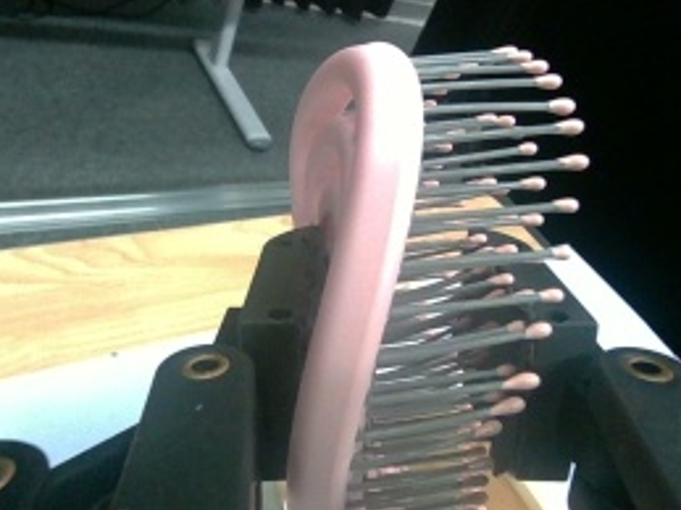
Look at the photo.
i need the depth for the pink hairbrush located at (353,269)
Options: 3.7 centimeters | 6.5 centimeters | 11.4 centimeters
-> 6.5 centimeters
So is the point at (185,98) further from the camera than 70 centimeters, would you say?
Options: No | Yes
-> Yes
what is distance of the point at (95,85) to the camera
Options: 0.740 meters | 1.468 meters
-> 1.468 meters
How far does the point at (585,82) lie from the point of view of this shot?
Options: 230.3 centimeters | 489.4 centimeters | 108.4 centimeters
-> 108.4 centimeters
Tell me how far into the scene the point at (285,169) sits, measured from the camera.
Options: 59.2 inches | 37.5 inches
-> 59.2 inches
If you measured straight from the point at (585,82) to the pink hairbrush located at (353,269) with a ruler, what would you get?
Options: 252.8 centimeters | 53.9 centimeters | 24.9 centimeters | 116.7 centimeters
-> 116.7 centimeters
